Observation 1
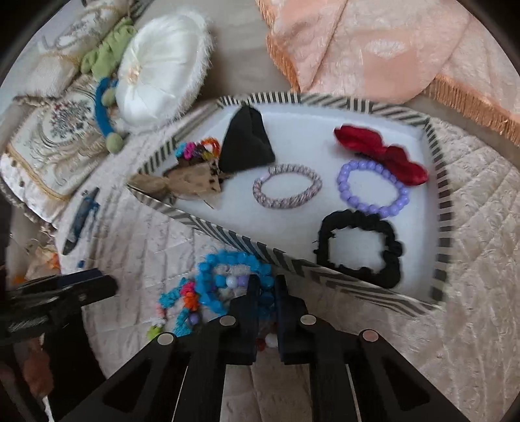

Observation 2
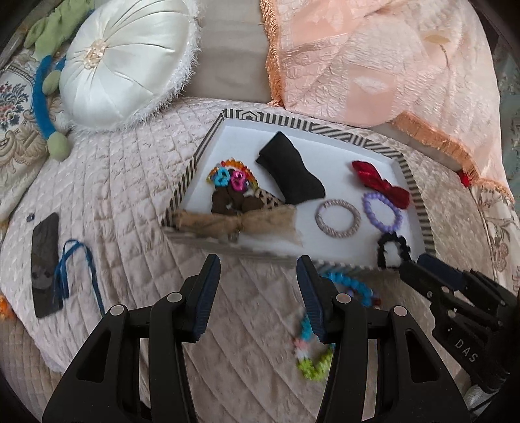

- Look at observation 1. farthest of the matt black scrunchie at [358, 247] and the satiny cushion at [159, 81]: satiny cushion
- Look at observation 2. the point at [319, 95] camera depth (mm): 359
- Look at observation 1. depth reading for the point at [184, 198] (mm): 211
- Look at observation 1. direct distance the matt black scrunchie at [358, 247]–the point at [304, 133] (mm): 164
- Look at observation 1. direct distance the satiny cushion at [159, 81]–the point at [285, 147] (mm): 366
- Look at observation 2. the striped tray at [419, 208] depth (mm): 230
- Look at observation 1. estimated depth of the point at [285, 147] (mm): 218
